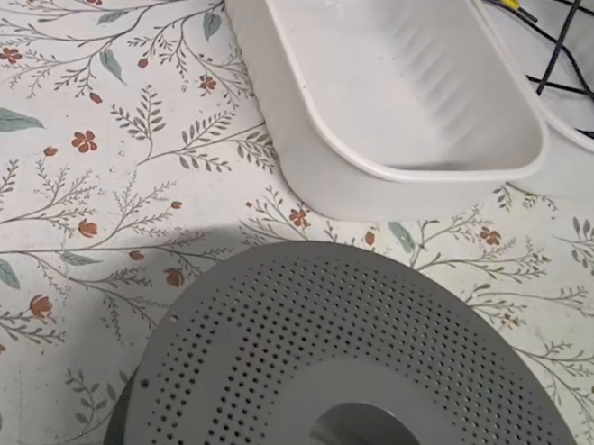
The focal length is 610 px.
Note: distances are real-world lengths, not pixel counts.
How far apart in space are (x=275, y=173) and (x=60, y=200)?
0.477 ft

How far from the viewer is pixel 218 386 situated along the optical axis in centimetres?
24.4

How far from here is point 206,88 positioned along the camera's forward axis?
42.6cm

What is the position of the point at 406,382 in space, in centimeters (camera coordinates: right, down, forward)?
(4.2, 6.4, 28.4)

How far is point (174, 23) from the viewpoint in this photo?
44.9 cm

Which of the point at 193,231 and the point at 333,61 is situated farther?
the point at 333,61

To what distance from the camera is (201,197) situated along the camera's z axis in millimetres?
375

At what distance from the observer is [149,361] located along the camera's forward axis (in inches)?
9.28

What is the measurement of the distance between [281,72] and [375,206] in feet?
0.311

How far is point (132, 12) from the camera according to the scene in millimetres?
438

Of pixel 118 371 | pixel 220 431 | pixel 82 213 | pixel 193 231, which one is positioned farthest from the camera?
pixel 193 231

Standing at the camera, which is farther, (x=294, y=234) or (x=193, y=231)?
(x=294, y=234)

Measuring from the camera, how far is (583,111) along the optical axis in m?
0.579

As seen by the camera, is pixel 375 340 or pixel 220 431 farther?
pixel 375 340

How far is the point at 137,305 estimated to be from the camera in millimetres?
319

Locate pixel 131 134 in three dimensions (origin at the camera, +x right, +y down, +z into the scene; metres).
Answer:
(-0.106, -0.053, 0.377)

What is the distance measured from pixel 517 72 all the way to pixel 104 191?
0.282m

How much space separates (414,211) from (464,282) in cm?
5.6

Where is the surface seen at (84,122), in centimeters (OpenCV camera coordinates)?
(-13.4, -5.9, 36.6)

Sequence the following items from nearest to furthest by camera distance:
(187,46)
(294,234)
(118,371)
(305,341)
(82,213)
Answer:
1. (305,341)
2. (118,371)
3. (82,213)
4. (294,234)
5. (187,46)

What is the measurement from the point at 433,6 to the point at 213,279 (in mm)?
322

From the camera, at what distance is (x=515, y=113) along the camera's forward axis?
1.463 feet

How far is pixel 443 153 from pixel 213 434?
1.009 feet
